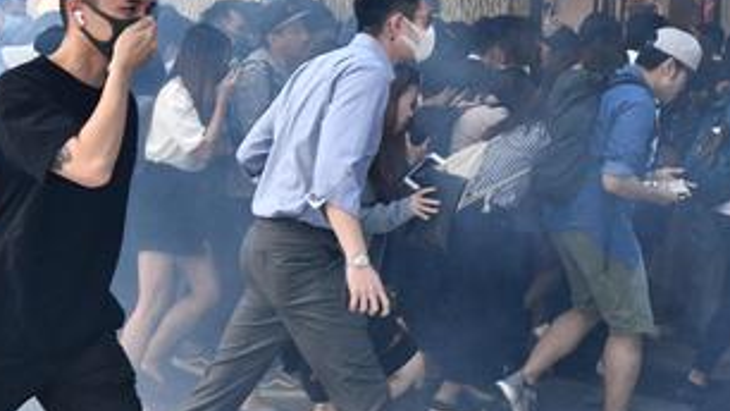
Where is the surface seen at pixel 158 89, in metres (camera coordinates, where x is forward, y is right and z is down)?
(5.08, -0.85, -0.48)

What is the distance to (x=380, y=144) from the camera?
3.21 metres

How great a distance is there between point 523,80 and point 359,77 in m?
1.99

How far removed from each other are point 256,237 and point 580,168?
4.80 ft

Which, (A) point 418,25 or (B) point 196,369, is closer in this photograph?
(A) point 418,25

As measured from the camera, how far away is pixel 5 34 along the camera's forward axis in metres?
7.57

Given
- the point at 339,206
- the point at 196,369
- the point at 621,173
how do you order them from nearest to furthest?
the point at 339,206, the point at 621,173, the point at 196,369

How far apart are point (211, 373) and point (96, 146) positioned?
1.13m

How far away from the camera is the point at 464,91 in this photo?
532 cm

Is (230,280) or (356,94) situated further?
(230,280)

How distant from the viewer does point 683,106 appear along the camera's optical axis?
5680 millimetres

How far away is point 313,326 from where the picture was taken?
2941 mm

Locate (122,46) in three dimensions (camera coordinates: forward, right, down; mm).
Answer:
(2131, -420, -277)

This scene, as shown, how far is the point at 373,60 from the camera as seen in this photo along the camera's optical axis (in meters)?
2.93

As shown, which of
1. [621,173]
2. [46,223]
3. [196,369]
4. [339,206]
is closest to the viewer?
[46,223]

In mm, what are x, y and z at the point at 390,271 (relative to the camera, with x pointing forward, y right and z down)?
(4548, 95, 243)

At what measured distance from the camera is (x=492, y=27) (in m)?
5.23

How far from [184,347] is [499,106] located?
1.73 metres

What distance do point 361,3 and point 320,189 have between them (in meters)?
0.50

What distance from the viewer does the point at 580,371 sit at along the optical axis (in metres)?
5.07

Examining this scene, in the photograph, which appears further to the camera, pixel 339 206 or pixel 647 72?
pixel 647 72

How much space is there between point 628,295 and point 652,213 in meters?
1.49

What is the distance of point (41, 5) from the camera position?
9188 mm
